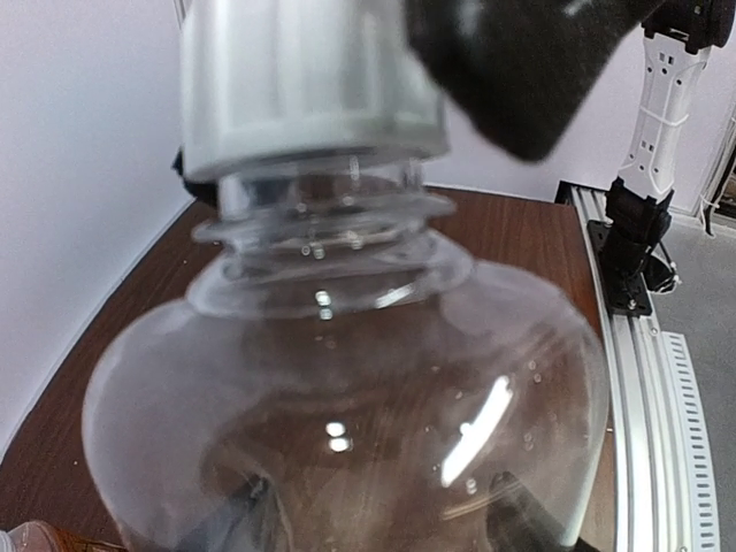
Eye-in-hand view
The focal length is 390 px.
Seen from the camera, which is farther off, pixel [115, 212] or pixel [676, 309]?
Pixel [115, 212].
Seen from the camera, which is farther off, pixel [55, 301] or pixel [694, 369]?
Pixel [55, 301].
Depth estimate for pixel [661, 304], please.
44.0 cm.
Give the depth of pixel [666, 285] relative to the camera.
46.0 cm.
